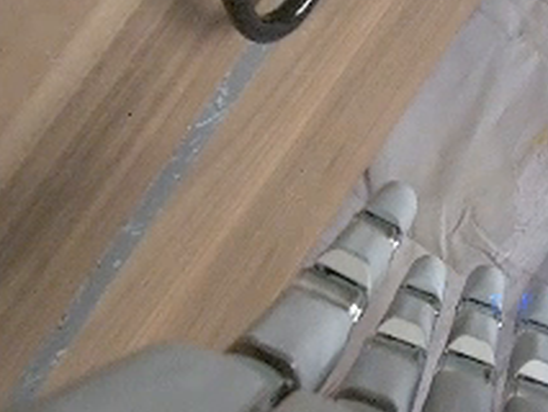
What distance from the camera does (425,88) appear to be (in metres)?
0.540

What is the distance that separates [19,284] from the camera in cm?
25.7

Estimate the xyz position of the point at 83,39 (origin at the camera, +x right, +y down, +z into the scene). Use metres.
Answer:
(-0.052, -0.045, 0.216)

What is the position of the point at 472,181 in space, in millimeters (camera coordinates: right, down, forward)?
(175, -25, 507)

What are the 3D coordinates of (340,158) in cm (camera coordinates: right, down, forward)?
(5.3, -3.5, 46.8)

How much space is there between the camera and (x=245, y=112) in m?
0.316

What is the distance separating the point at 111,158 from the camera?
257 mm

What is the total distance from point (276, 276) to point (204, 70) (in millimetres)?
253

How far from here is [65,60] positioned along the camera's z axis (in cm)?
21.4

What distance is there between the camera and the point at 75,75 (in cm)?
22.2

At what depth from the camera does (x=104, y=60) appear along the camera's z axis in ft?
0.742

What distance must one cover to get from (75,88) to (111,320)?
0.447 ft

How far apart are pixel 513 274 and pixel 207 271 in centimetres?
26.0

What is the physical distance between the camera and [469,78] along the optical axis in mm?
527

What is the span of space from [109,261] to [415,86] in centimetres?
32.0

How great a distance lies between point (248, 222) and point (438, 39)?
239 mm

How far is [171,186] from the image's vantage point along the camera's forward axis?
300 mm

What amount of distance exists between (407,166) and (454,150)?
45mm
